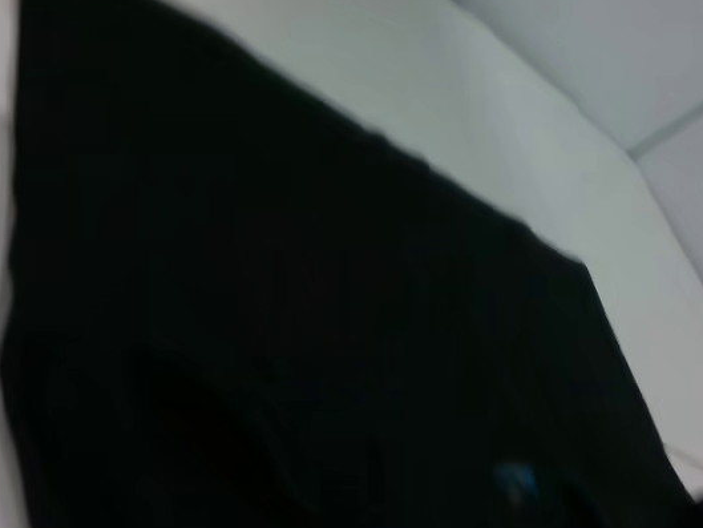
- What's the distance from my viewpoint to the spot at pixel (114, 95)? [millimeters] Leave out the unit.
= 350
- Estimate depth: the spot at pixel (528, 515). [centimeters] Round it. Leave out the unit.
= 41
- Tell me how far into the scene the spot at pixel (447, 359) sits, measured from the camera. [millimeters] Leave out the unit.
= 438
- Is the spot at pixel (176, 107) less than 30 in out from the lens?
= Yes
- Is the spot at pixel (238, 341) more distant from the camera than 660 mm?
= No
